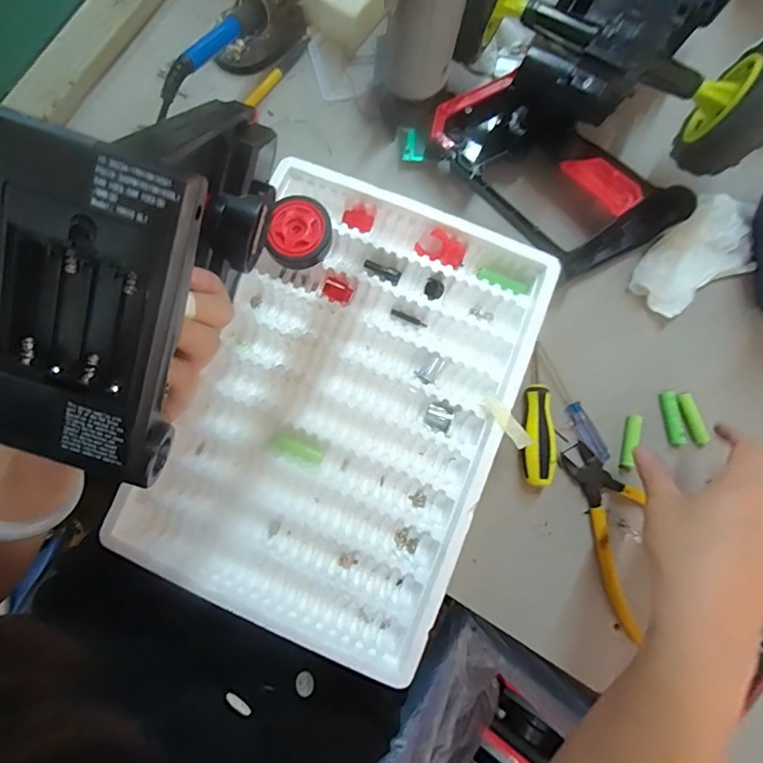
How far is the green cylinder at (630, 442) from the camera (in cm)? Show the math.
Edge pixels: (636, 414), (626, 471)
Real size ≈ 4.8 cm
Size in the image = sqrt((636 - 626)^2 + (471 - 414)^2) = 58 px
Focal length ≈ 470 px
Distance from the camera = focal length * real size / size in the image = 470 * 4.8 / 58 = 38.9 cm
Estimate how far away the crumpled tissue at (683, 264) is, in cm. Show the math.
Edge pixels: (751, 207), (649, 310)
Real size ≈ 12.8 cm
Size in the image = sqrt((751 - 649)^2 + (310 - 207)^2) = 145 px
Distance from the camera = focal length * real size / size in the image = 470 * 12.8 / 145 = 41.5 cm
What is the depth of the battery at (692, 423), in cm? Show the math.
Edge pixels: (681, 393), (703, 446)
Real size ≈ 4.8 cm
Size in the image = sqrt((703 - 681)^2 + (446 - 393)^2) = 57 px
Distance from the camera = focal length * real size / size in the image = 470 * 4.8 / 57 = 39.6 cm
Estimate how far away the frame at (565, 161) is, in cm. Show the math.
Edge pixels: (478, 86), (640, 247)
Real size ≈ 20.1 cm
Size in the image = sqrt((640 - 478)^2 + (247 - 86)^2) = 228 px
Distance from the camera = focal length * real size / size in the image = 470 * 20.1 / 228 = 41.4 cm
